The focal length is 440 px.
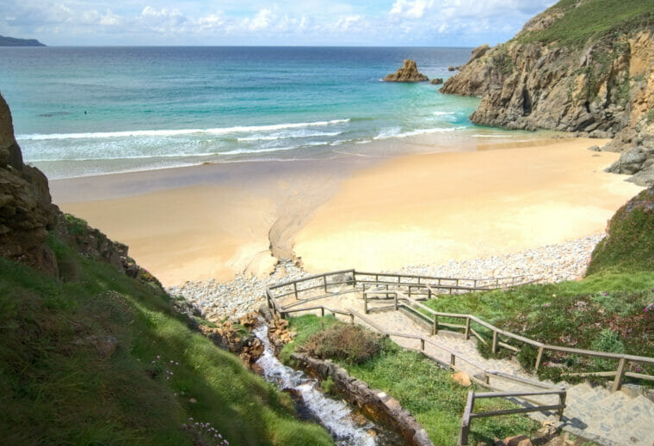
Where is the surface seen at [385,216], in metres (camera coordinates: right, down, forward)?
(3.38, -0.41, 24.39)

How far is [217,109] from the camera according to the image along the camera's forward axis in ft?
194

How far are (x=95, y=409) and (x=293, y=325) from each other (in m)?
9.76

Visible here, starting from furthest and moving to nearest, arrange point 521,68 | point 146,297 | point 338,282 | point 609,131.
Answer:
point 521,68
point 609,131
point 338,282
point 146,297

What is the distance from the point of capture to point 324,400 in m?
10.0

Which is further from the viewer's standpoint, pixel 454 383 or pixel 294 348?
pixel 294 348

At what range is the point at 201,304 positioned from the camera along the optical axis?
16.8 m

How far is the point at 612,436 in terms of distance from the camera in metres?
6.59

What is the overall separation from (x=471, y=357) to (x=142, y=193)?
24.4 m

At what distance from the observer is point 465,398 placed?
8608 millimetres

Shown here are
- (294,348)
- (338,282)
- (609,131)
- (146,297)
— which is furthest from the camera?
(609,131)

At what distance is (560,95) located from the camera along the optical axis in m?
46.4

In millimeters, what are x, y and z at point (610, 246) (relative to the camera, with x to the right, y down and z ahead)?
(9716, 797, 14149)

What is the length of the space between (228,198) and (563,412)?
920 inches

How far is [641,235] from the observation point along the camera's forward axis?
1336cm

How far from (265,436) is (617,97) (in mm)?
48031

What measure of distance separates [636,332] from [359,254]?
1256 cm

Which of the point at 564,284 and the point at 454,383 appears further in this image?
the point at 564,284

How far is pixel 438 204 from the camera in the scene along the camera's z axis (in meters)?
25.5

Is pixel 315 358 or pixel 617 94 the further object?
pixel 617 94

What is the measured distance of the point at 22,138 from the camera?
139 feet

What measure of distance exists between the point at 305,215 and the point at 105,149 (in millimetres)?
23454

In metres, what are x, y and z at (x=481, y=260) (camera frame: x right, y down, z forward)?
(6.83, 1.66, 18.73)
